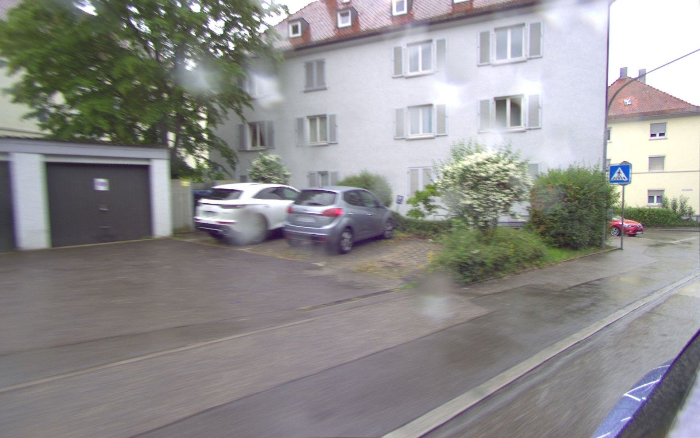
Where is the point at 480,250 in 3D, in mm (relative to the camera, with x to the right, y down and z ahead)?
(2674, 681, 7157)

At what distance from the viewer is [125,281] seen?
5.79m

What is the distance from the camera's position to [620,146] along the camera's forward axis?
106 feet

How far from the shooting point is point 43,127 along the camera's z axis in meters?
16.4

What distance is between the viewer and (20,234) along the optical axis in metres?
8.76

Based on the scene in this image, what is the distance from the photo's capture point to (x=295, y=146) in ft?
62.2

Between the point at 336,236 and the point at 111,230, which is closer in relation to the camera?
the point at 336,236

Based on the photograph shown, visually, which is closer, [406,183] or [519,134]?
[519,134]

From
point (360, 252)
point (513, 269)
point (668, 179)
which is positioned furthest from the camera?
point (668, 179)

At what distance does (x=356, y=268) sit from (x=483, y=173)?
3.34m

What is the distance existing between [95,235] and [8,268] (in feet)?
10.2

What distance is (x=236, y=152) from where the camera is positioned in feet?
66.9

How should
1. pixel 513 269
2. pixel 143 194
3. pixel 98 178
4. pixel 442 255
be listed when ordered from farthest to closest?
pixel 143 194 > pixel 98 178 > pixel 513 269 > pixel 442 255

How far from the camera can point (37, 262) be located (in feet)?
24.3

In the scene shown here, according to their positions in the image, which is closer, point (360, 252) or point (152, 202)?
point (360, 252)

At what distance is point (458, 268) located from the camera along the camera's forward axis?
6855 mm

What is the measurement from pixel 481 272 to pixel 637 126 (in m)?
34.7

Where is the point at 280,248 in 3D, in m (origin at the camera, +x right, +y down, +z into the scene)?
(-1.66, 0.83, 9.26)

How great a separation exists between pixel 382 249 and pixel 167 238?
20.7 feet

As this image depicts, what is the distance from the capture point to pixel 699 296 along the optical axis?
652 cm

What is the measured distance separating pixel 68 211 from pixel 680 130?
41.5 metres

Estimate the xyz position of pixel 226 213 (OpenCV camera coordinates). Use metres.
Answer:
(-3.08, -0.03, 9.36)

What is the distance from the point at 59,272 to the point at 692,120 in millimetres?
41926
